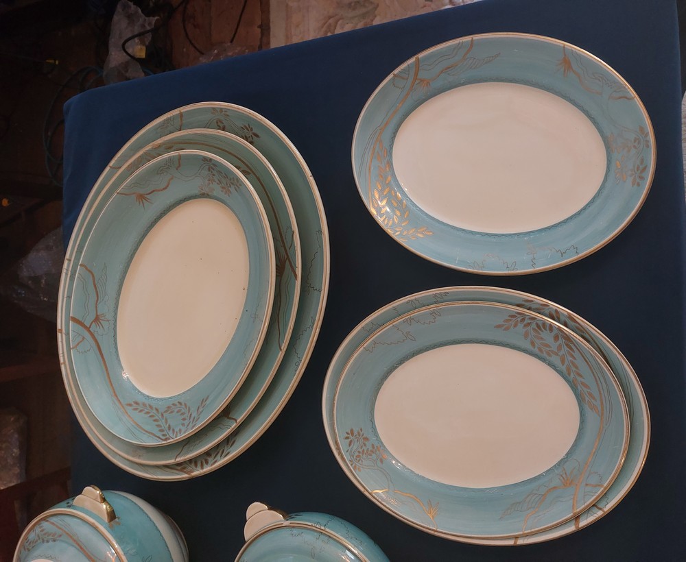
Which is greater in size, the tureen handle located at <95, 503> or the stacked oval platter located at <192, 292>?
Between the tureen handle located at <95, 503> and the stacked oval platter located at <192, 292>, the physically larger object is the stacked oval platter.
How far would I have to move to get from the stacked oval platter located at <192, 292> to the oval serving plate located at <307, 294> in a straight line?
The distance separating the stacked oval platter located at <192, 292> and the oval serving plate located at <307, 294> is roughly 14.7 centimetres.
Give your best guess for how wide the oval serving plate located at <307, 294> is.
Width-wise, the oval serving plate located at <307, 294> comes in at 26.3 centimetres.
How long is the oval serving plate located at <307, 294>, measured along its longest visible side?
Physically, the oval serving plate located at <307, 294> is about 37.8 centimetres in length.
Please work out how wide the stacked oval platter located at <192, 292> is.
The real width of the stacked oval platter located at <192, 292> is roughly 28.1 centimetres.
